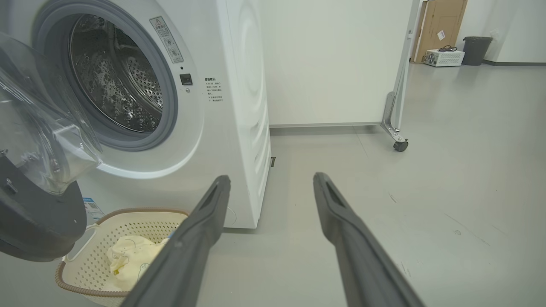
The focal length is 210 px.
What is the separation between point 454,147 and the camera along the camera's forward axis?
37.82 inches

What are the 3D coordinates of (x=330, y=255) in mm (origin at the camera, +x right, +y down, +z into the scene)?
(158, 276, 571)

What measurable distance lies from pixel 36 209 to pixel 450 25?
140.55 inches

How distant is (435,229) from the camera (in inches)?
24.17

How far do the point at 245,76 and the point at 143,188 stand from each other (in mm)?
409

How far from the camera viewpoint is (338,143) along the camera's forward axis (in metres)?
1.073

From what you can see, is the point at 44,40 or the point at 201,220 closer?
the point at 201,220

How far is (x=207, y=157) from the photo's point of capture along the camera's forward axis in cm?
49.5

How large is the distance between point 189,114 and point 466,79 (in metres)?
2.487

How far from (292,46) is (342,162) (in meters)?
0.552

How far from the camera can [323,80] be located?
99.7 centimetres

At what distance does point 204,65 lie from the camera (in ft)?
1.251

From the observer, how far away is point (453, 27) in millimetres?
2399

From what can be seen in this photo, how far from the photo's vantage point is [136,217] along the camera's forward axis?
22.95 inches

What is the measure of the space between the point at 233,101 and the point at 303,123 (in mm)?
746

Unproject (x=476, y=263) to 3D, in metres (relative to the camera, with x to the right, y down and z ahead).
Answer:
(0.521, 0.280, 0.515)

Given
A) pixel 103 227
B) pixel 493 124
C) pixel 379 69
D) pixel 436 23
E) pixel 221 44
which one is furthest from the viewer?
pixel 436 23

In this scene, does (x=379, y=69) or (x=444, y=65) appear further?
(x=444, y=65)

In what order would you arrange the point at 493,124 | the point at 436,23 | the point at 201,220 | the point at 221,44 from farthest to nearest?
the point at 436,23, the point at 493,124, the point at 221,44, the point at 201,220

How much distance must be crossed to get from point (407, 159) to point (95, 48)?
117.8 cm

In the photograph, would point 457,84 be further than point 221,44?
Yes

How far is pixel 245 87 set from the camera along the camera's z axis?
19.55 inches

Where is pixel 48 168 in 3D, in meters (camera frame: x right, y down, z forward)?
(-0.336, 0.023, 0.307)
